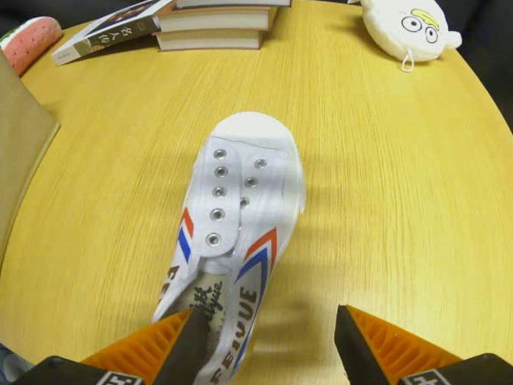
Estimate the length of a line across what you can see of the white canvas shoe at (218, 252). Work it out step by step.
True size ≈ 6.7 cm
Endpoints: (177, 236), (271, 273)
Apparent size = √((271 - 177)² + (273 - 236)²) = 101 px
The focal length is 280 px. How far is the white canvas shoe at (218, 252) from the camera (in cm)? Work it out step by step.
Distance = focal length × true size / apparent size = 280 × 6.7 / 101 = 18.6 cm
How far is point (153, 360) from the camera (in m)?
0.091
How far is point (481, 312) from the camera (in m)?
0.196
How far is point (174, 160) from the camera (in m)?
0.268
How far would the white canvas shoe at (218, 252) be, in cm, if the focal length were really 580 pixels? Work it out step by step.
Distance = focal length × true size / apparent size = 580 × 6.7 / 101 = 38.5 cm
